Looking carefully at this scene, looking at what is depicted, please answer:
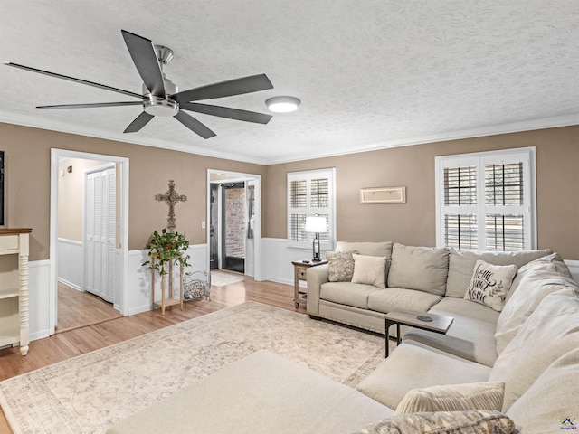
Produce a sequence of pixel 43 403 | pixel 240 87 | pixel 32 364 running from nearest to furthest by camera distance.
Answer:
pixel 240 87 → pixel 43 403 → pixel 32 364

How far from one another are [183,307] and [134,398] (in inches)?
89.5

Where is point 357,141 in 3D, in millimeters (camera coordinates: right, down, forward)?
(1037, -1147, 4715)

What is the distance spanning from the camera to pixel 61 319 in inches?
161

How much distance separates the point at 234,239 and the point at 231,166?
2209mm

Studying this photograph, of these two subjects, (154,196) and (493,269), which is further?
(154,196)

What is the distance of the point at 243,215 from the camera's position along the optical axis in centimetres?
711

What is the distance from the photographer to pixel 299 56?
2.16 m

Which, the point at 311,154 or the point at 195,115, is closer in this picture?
the point at 195,115

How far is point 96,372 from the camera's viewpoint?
2752mm

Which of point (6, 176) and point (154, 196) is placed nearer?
point (6, 176)

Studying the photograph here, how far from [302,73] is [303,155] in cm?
328

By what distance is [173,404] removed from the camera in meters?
1.45

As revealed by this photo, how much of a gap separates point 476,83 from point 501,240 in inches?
86.7

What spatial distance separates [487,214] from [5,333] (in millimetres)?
5750

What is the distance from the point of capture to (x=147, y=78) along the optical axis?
5.91ft

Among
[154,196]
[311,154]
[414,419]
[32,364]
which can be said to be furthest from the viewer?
[311,154]

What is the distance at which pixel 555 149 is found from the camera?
355 centimetres

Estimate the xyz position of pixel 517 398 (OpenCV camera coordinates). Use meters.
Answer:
(0.84, 0.67, 1.14)

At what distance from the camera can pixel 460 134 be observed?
4105mm

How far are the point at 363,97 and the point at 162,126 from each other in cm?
246

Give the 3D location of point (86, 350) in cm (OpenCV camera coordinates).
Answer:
(-209, 138, 320)

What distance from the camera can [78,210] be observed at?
568cm
